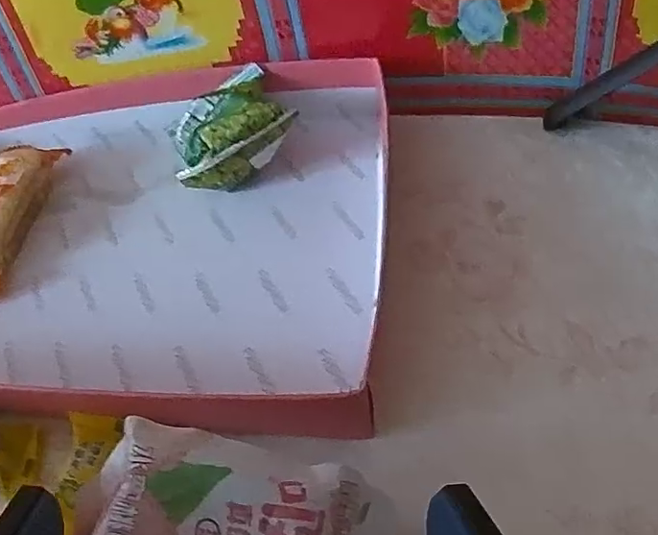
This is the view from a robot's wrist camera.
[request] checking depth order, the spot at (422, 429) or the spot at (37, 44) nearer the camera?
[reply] The spot at (422, 429), I think.
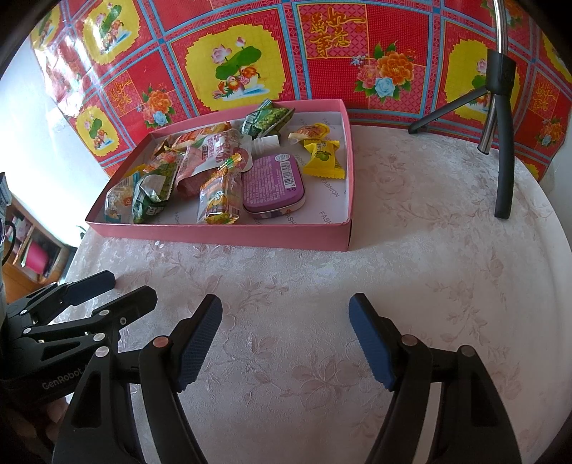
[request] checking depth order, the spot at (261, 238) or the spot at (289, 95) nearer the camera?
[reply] The spot at (261, 238), I think.
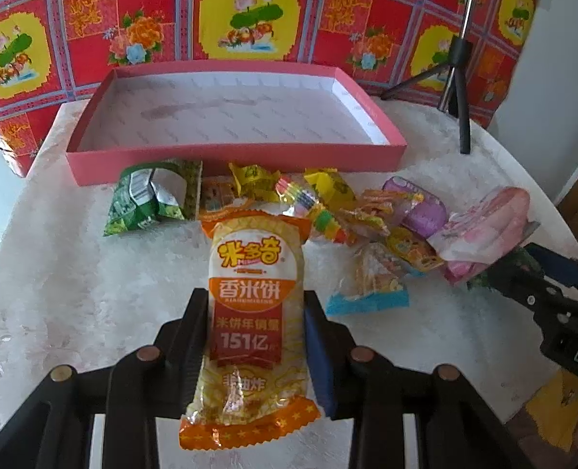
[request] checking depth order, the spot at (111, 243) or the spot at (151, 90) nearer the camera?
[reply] The spot at (111, 243), I think.
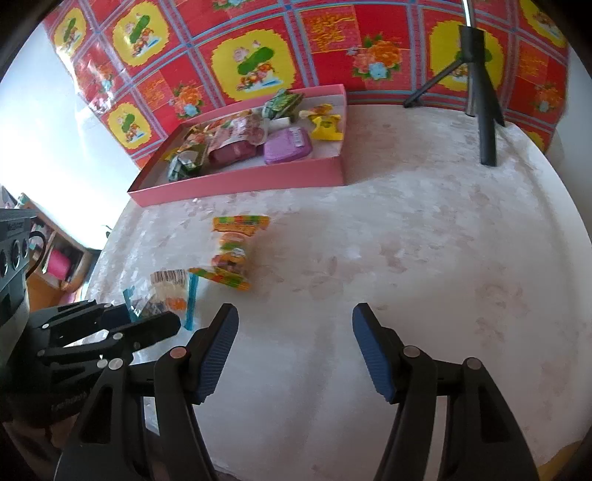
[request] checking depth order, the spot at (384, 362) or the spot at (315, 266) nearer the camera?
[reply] The spot at (384, 362), I think.
